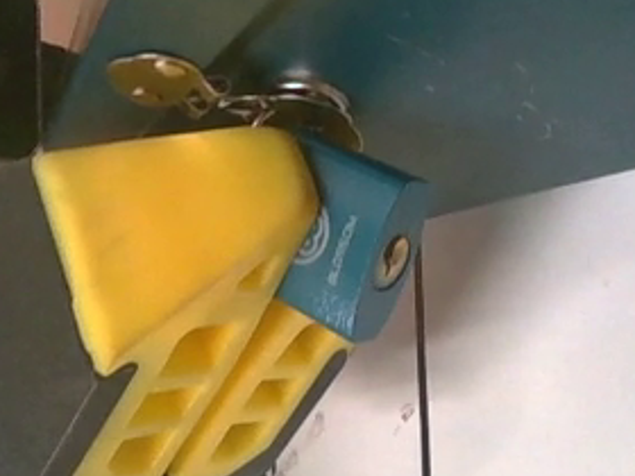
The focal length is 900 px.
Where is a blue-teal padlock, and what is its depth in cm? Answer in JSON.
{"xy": [350, 268], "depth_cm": 12.4}
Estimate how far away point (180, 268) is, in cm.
12.2
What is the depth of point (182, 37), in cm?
11.5
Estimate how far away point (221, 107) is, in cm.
13.4
